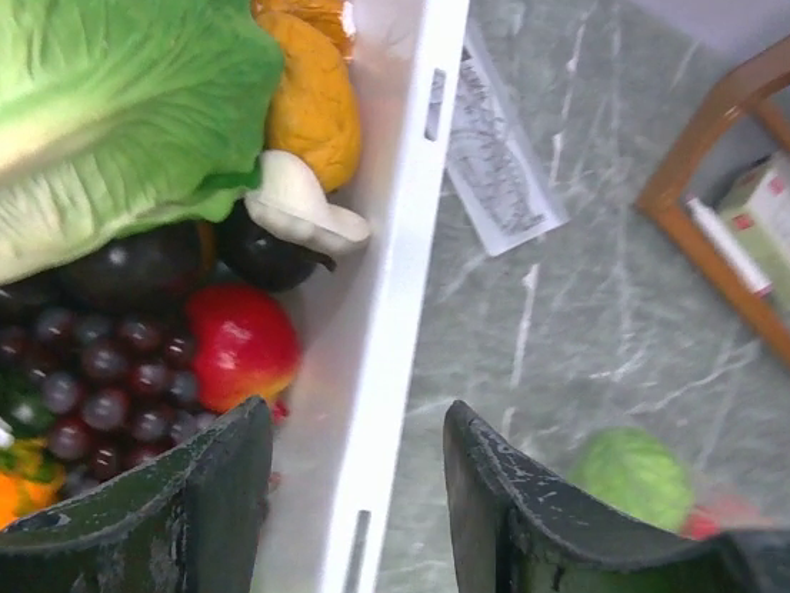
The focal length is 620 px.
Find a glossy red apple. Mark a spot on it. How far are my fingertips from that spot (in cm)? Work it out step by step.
Where the fingertips would meet: pixel (356, 410), depth ≈ 14.9 cm
Glossy red apple: pixel (242, 342), depth ≈ 32.0 cm
Forward = object depth − fingertip depth = 32.0 − 14.9 = 17.1 cm
Right of the fingertips ≈ -6.6 cm
Down from the fingertips ≈ -1.5 cm
Total distance = √(forward² + right² + down²) = √(17.1² + (-6.6)² + (-1.5)²) = 18.4 cm
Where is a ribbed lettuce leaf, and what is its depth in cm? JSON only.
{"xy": [35, 120], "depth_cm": 18.1}
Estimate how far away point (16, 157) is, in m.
0.179
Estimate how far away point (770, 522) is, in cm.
52.6
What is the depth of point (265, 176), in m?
0.275
